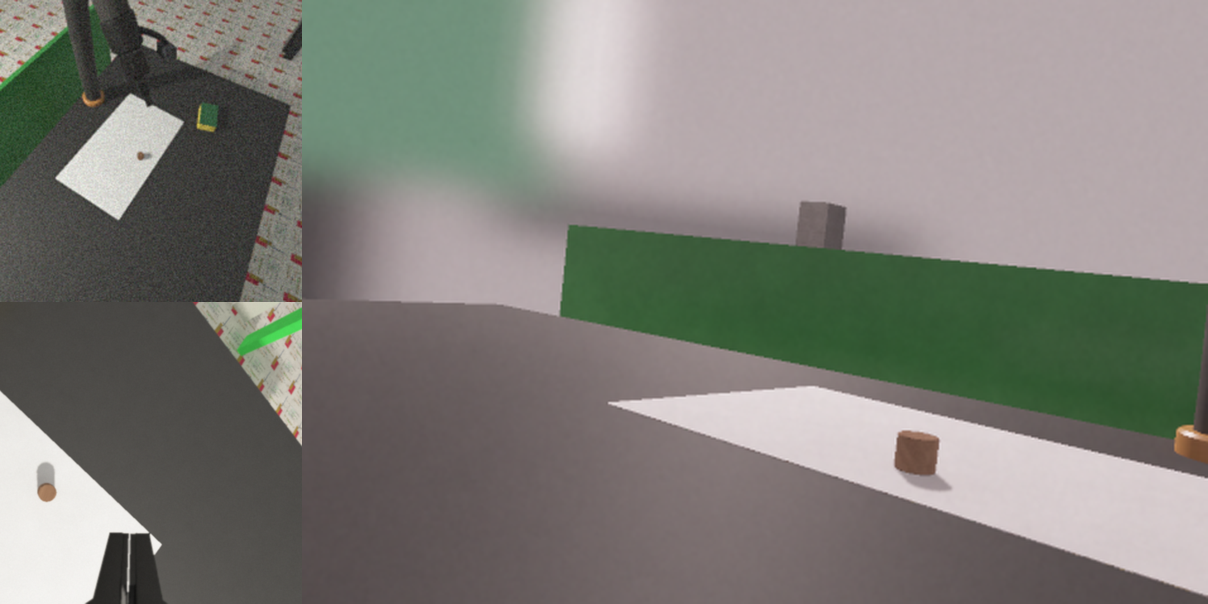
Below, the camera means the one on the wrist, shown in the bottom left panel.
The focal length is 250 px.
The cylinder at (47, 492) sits 29.4 cm from the gripper's fingertips.
